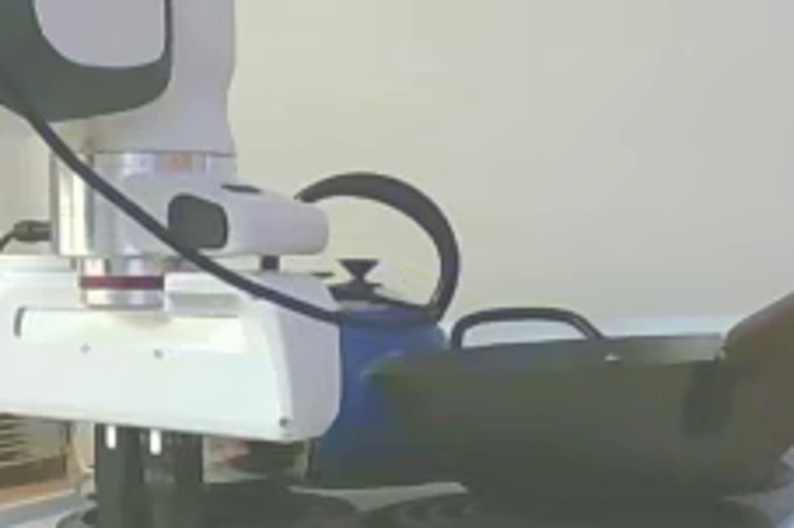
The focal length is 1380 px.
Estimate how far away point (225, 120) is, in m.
0.631
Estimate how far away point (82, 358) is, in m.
0.656
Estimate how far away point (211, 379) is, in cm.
61.2
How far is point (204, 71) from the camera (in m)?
0.612
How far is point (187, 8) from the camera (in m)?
0.600
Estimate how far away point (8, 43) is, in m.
0.519
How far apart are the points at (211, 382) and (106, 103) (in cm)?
12.9
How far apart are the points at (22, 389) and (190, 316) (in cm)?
11.2
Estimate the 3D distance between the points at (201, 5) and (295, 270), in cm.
12.4
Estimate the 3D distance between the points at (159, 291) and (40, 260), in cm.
9.4
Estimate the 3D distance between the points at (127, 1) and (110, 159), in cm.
7.5
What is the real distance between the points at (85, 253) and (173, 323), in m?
0.049
